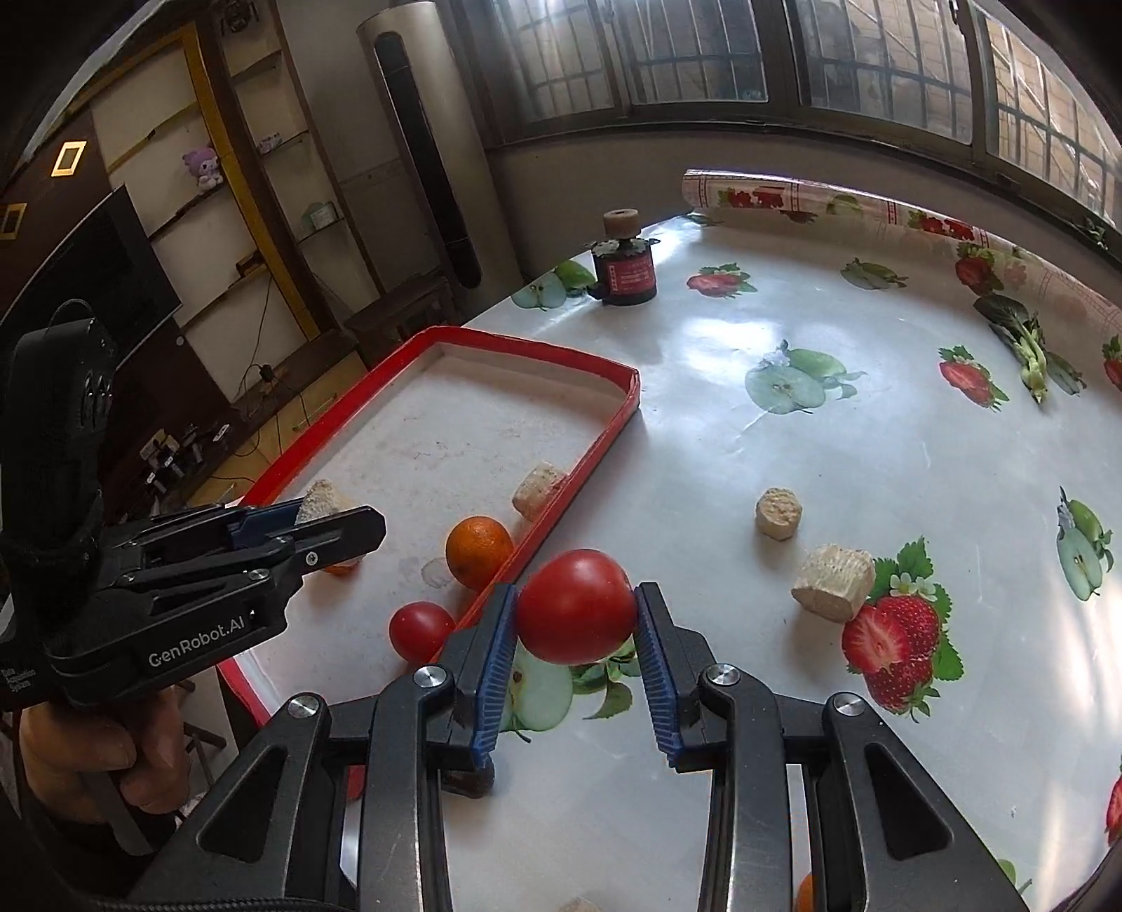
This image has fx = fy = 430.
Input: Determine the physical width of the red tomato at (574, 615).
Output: 3.4 cm wide.
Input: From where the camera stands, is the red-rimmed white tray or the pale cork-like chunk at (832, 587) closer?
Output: It's the pale cork-like chunk.
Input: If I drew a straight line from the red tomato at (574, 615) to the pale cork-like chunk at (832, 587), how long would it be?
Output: That's roughly 11.8 cm.
